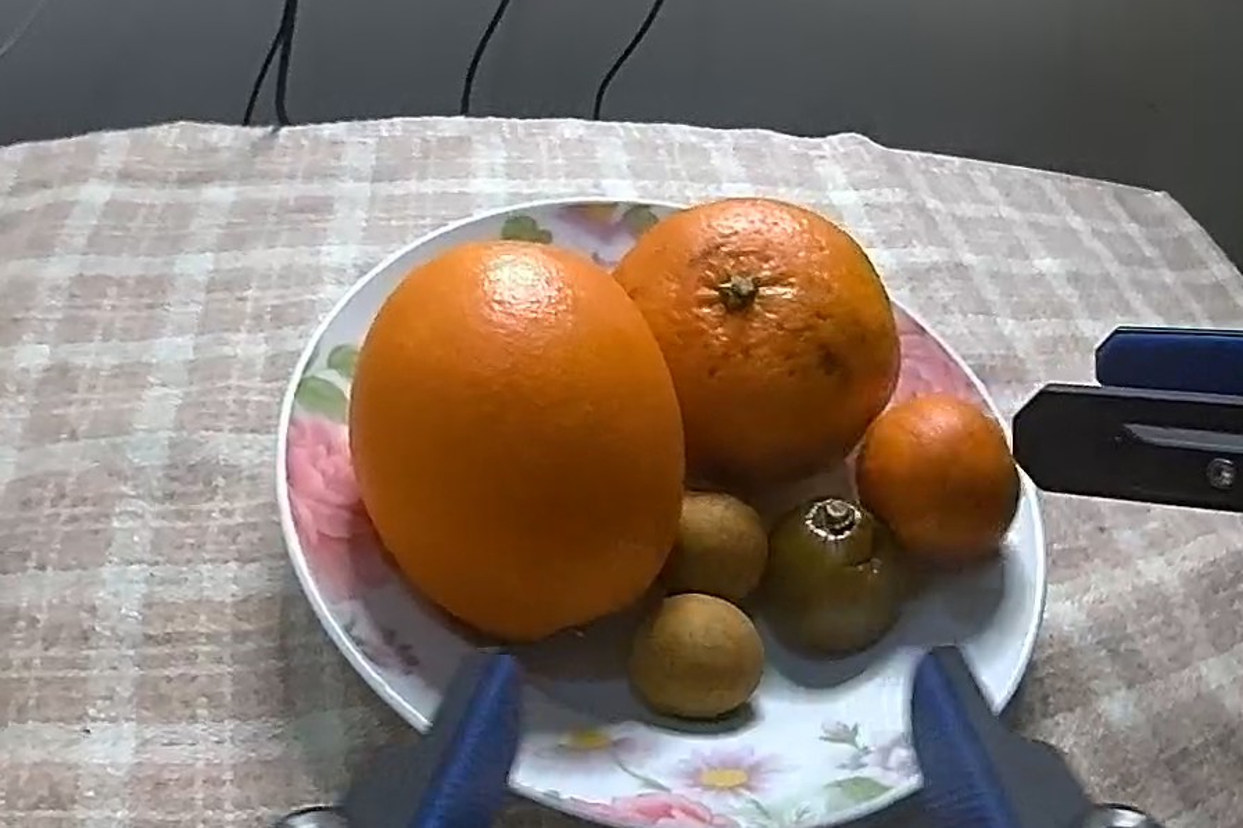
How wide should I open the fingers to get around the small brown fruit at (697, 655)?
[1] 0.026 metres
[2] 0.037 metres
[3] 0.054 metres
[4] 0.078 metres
[1] 0.026 metres

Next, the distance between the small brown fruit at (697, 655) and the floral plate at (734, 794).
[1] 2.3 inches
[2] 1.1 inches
[2] 1.1 inches

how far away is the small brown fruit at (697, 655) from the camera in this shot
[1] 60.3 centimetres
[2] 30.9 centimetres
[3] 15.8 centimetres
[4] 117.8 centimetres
[3] 15.8 centimetres

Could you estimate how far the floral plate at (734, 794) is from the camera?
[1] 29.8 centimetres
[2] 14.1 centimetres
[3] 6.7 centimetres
[2] 14.1 centimetres

